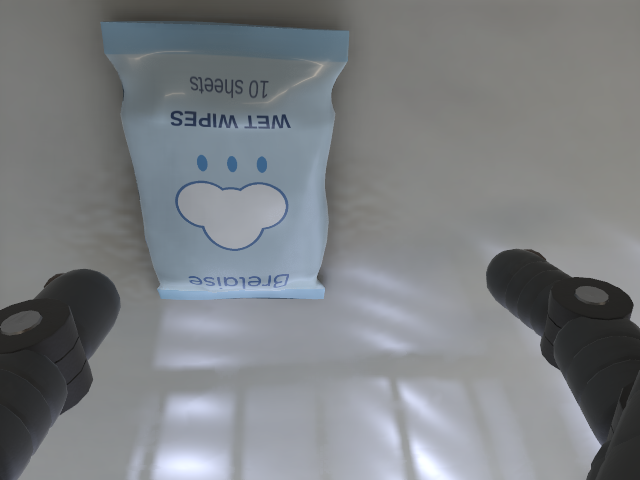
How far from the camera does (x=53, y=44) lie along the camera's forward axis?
5.41 inches

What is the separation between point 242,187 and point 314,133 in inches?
1.07

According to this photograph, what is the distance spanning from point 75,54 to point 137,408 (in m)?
0.173

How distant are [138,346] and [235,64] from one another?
13.5 cm

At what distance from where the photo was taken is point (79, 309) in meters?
0.118

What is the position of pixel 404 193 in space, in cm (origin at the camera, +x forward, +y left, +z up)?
(17.7, -2.9, 1.6)

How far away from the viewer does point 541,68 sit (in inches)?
5.97

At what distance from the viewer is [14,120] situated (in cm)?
15.0

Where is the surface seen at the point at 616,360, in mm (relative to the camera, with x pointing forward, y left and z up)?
(93, -54, -22)

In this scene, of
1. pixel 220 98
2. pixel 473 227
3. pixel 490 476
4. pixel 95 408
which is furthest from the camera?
pixel 490 476

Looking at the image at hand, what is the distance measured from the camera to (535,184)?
0.179 metres

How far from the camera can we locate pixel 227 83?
13.6cm

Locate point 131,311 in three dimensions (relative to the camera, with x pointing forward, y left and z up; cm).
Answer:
(20.5, 7.6, -2.9)

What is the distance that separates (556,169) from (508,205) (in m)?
0.020

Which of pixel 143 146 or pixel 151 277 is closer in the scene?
pixel 143 146

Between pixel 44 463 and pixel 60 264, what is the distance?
5.96 inches

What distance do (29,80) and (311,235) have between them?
94 mm

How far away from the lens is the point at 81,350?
11.5 centimetres

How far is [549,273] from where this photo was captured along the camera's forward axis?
4.70 inches

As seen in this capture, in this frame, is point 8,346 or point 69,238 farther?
point 69,238

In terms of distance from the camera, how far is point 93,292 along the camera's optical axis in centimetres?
12.4

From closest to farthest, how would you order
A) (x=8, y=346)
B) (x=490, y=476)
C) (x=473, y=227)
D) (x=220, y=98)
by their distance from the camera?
(x=8, y=346)
(x=220, y=98)
(x=473, y=227)
(x=490, y=476)

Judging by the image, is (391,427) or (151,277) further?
(391,427)
